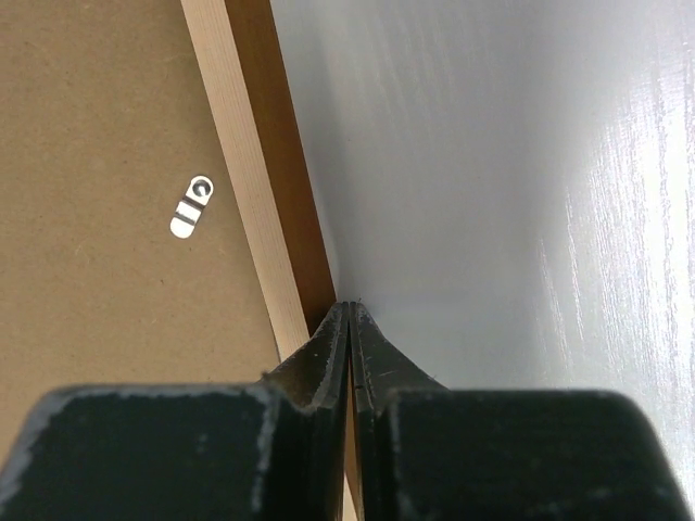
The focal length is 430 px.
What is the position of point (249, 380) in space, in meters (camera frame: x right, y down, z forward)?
(-0.046, 0.056, 0.191)

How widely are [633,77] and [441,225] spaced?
0.198ft

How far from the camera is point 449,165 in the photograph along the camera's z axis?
0.126 meters

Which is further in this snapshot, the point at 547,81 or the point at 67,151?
the point at 67,151

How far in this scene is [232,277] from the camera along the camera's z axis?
6.97 inches

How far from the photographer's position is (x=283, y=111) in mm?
140

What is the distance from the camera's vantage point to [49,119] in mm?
174

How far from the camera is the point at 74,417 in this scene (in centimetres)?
3.4

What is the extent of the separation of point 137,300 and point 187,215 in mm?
51

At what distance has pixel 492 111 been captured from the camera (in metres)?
0.116

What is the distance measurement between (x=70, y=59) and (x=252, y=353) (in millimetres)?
135

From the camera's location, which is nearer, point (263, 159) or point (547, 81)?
point (547, 81)

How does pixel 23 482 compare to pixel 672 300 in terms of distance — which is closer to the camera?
pixel 23 482

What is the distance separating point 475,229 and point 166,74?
0.122 meters

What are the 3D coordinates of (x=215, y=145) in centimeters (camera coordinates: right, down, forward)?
(-5.0, -4.1, 16.0)

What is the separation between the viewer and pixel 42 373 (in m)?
0.217

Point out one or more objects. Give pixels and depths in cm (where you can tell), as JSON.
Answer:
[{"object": "backing board", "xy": [97, 240], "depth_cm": 18.7}, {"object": "small white hanger clip", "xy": [192, 206]}]

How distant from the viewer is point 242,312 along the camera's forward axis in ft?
0.595
